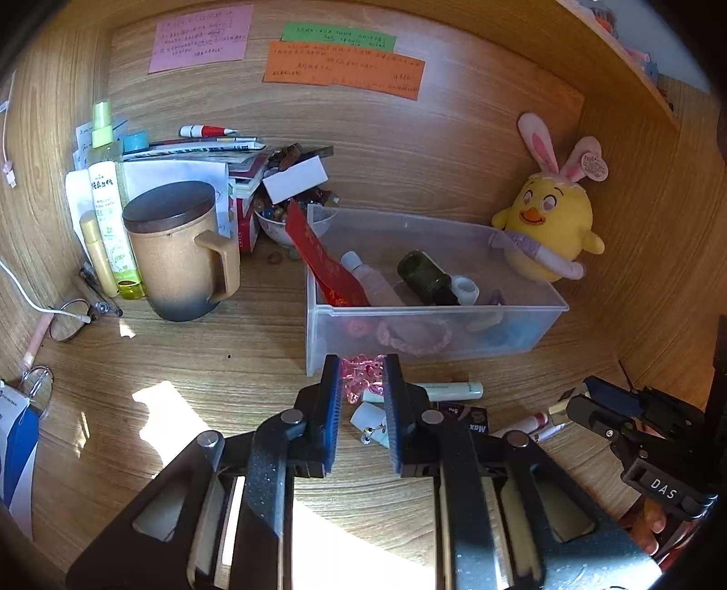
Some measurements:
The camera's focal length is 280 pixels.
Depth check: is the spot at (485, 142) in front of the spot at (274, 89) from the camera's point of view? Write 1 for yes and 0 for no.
0
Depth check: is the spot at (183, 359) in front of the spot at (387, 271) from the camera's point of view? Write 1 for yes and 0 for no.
1
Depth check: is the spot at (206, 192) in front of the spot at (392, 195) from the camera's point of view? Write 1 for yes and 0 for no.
1
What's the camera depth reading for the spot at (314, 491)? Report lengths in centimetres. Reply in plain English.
About 14.8 centimeters.
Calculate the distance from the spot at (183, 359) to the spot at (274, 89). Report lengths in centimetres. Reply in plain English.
I get 33.4 centimeters.
